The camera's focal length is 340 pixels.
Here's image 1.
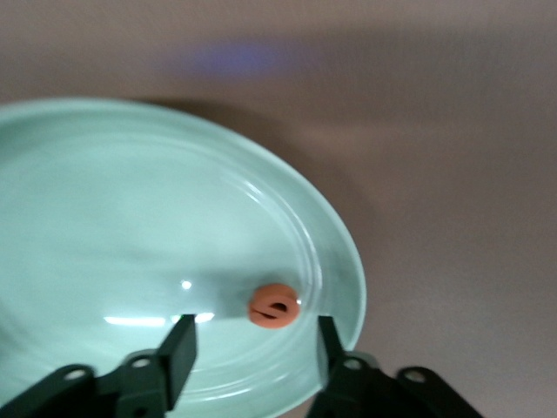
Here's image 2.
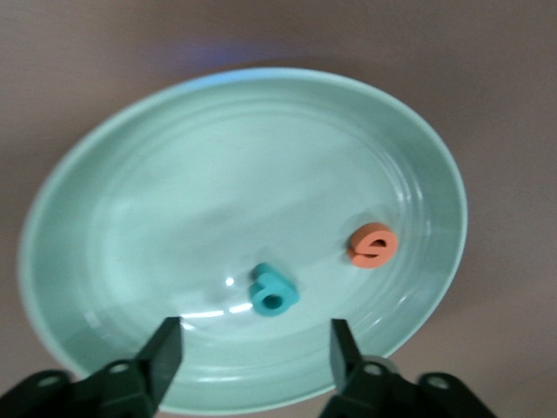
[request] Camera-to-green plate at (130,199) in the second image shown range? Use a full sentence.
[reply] Seen from the camera, the green plate at (130,199) in the second image shown lies at a depth of 0.144m.
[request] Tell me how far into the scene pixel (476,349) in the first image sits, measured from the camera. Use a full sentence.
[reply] The estimated depth of pixel (476,349) in the first image from the camera is 0.212m.
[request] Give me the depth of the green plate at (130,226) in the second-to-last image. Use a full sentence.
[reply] Along the camera's viewing axis, the green plate at (130,226) in the second-to-last image is 0.150m out.
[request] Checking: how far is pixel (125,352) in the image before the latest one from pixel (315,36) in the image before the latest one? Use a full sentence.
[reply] The Euclidean distance from pixel (125,352) in the image before the latest one to pixel (315,36) in the image before the latest one measures 0.189m.
